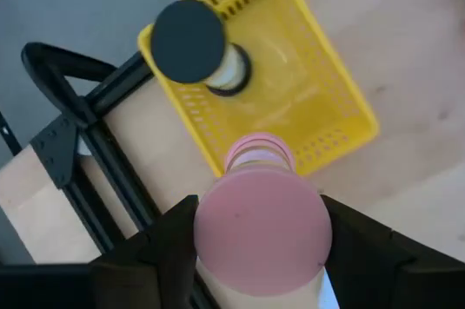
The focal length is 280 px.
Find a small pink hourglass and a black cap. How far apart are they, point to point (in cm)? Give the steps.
Small pink hourglass: pixel (262, 226), depth ≈ 8.4 cm
Black cap: pixel (189, 42), depth ≈ 14.9 cm
Offset across the image ≈ 8.7 cm
Depth offset = 14.9 − 8.4 = 6.5 cm
Straight-line distance = √(offset across the image² + depth offset²) = √(8.7² + 6.5²) = 10.9 cm
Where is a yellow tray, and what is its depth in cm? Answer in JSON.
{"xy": [331, 110], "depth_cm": 23.1}
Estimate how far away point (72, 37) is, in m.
1.227
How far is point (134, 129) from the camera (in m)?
0.281
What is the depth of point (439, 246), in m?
0.228
